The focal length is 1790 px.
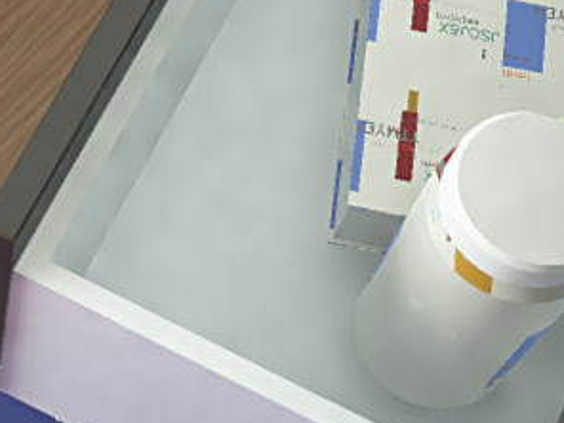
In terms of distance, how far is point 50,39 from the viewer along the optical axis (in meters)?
2.084

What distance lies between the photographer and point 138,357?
1.842 ft

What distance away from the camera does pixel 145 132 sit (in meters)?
0.640

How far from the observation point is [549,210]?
56.6 centimetres

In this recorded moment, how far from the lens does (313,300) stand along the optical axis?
67.9 cm

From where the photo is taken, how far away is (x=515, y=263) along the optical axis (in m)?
0.557

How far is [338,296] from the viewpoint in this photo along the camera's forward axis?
681mm

